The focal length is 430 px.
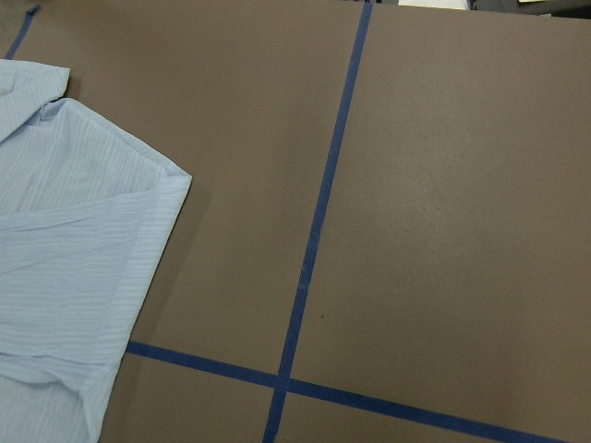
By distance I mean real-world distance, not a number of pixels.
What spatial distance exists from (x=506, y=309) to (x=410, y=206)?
0.372ft

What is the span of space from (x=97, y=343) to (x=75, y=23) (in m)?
0.38

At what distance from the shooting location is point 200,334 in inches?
14.06

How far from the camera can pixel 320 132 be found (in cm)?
41.6

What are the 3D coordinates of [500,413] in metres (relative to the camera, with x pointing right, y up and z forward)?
(0.150, -0.142, 0.313)

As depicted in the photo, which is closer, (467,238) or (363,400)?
(363,400)

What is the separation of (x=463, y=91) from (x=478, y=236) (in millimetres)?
149

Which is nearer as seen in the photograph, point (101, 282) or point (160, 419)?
point (160, 419)

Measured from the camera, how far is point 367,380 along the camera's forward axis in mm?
330

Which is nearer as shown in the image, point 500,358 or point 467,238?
point 500,358

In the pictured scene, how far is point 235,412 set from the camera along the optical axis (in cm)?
33.2

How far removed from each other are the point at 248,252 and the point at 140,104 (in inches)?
8.17

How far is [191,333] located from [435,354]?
19.8 centimetres

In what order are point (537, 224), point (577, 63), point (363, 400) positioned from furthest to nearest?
point (577, 63)
point (537, 224)
point (363, 400)

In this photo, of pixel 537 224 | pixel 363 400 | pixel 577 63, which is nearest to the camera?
pixel 363 400

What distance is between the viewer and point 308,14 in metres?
0.47

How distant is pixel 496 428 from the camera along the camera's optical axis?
30.9 cm

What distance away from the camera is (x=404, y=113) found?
1.359ft

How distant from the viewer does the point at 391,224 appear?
1.227 feet

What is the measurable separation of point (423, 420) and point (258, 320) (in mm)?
147

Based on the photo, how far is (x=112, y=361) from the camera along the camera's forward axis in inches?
13.53

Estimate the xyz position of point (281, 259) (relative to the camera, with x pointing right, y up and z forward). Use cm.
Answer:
(-1.4, -3.5, 37.3)

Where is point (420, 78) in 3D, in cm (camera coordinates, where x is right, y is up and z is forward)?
(12.4, 14.1, 42.7)
